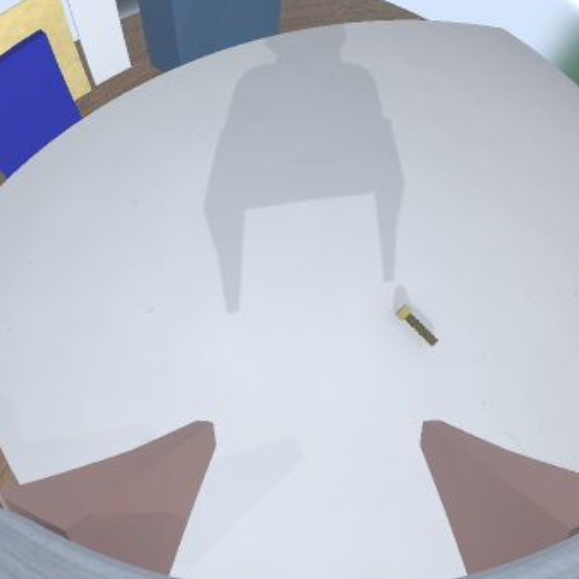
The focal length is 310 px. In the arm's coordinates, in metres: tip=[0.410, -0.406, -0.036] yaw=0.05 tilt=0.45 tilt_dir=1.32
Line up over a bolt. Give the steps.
Bolt: at (416, 325)
Spot straight below the gripper: (305, 430)
Gap right in the picture ≈ 0.054 m
Gap up in the picture ≈ 0.048 m
Picture right, in the arm's axes = (cos(yaw), sin(yaw)) = (cos(0.05), sin(0.05)) = (0.999, 0.050)
Picture up, in the arm's axes = (-sin(yaw), cos(yaw)) = (-0.050, 0.999)
Move = gap right * picture right + gap up * picture up = 0.054 * (0.999, 0.050) + 0.048 * (-0.050, 0.999) = (0.052, 0.051) m
Goal = tip + move = (0.410, -0.406) + (0.052, 0.051) = (0.462, -0.355) m
Distance to move = sqrt(0.052^2 + 0.051^2) = 0.073 m
Lined up to begin with (within 0.02 m)? 0.073 >= 0.02, so no
